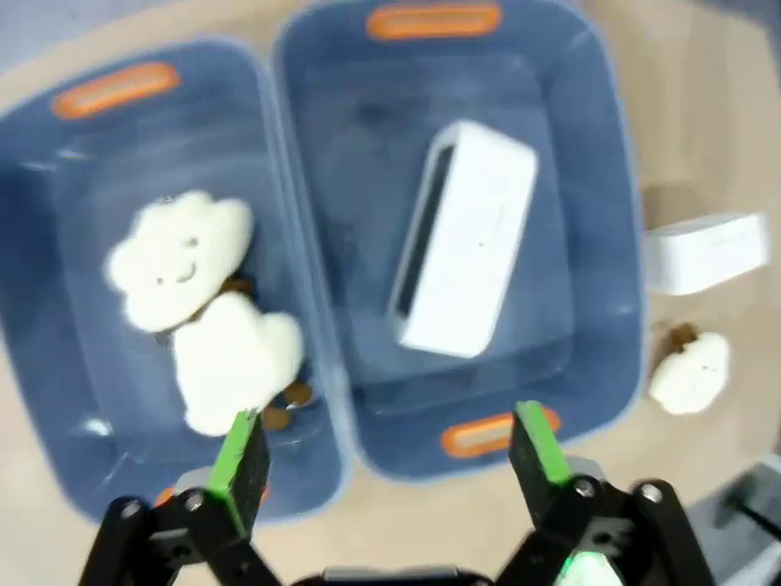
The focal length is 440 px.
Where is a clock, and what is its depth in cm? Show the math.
Location: (470, 249)
Endpoints: (432, 353), (493, 130)
Size in the image = √((493 - 432)² + (353 - 130)²) = 231 px
True size ≈ 13.5 cm
Depth = focal length × true size / size in the image = 440 × 13.5 / 231 = 25.7 cm
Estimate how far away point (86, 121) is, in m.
0.230
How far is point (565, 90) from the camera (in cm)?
27.6
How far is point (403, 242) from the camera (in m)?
0.315
